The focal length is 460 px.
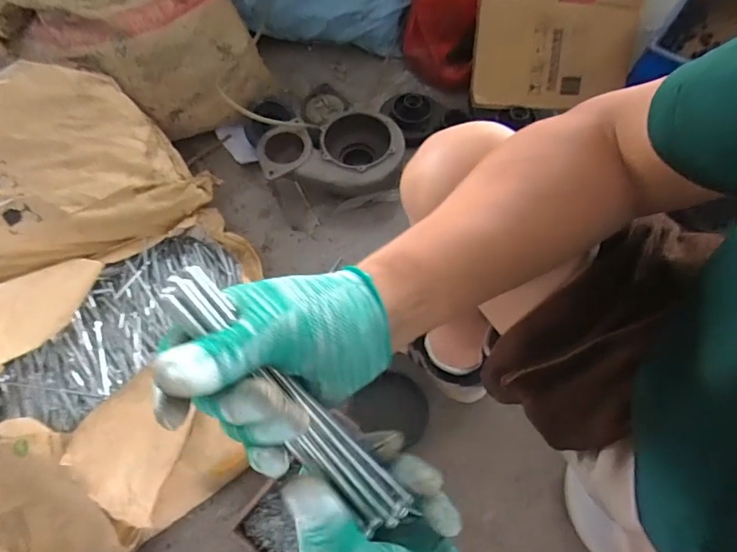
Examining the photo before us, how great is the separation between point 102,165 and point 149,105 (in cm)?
17.4

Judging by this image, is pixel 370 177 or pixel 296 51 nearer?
pixel 370 177

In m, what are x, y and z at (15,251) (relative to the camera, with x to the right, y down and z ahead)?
(-0.588, -0.041, 0.733)

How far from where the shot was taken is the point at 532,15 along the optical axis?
3.100ft

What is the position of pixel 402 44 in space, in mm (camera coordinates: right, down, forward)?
(78, -543, 1098)

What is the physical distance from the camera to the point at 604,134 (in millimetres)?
334

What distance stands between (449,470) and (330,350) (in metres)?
0.608

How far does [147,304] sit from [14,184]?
283 mm

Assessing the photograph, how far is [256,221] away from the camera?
0.946 m

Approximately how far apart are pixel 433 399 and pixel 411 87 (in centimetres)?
69.5

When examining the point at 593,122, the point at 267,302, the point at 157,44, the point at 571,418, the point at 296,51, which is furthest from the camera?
the point at 296,51

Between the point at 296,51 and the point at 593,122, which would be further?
the point at 296,51

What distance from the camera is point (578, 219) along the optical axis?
33.4 centimetres

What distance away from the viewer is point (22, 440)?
65.3 centimetres

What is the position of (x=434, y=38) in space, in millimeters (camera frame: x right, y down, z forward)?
(153, -561, 1108)

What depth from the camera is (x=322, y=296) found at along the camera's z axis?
25.9 centimetres

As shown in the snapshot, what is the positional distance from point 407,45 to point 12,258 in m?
0.926

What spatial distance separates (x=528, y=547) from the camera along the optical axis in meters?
0.728

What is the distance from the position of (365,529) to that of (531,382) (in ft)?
0.836

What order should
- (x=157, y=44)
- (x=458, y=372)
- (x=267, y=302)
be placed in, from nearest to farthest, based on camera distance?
(x=267, y=302) < (x=458, y=372) < (x=157, y=44)

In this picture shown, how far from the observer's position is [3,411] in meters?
0.707

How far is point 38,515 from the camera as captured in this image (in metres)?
0.665

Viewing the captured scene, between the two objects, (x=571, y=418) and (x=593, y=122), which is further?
(x=571, y=418)
